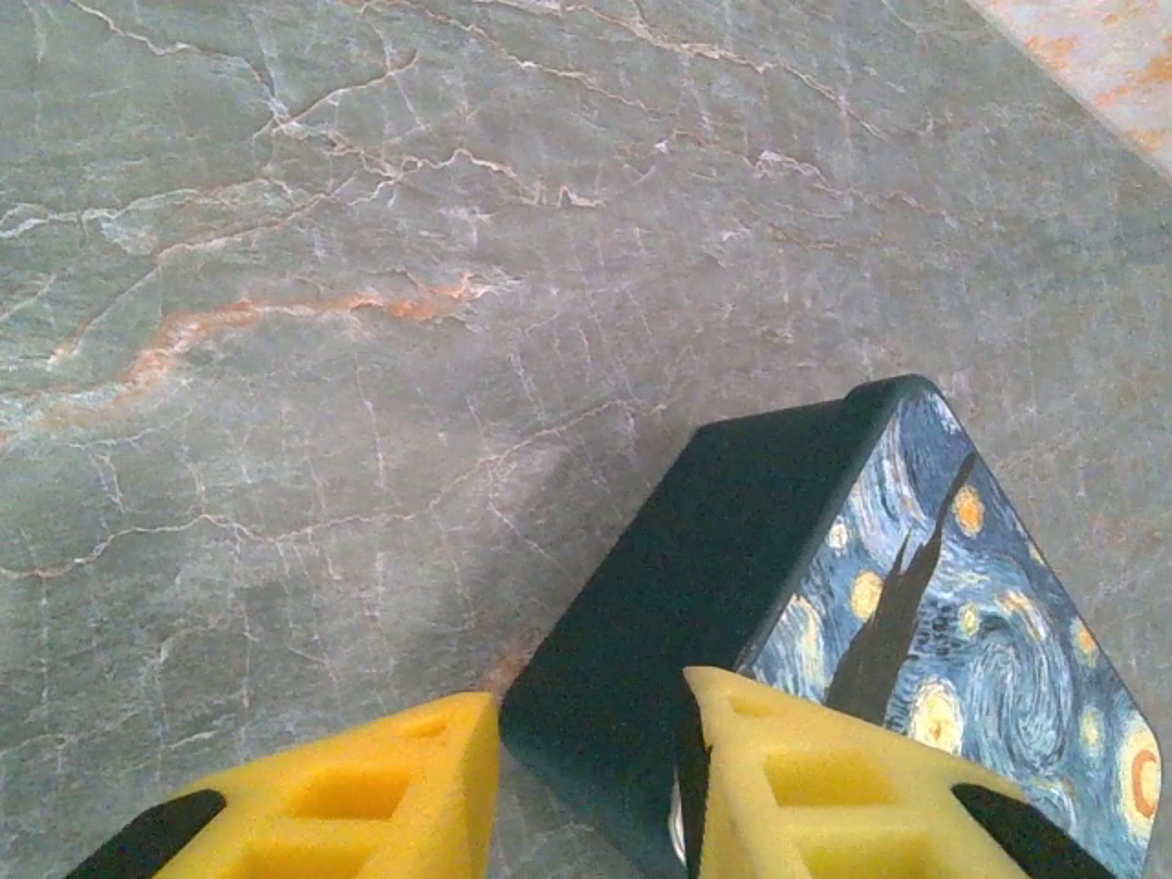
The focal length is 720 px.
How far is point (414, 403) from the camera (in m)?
0.19
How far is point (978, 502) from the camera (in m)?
0.19
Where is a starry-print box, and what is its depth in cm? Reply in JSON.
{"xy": [835, 553], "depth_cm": 15.5}
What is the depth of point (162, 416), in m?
0.15
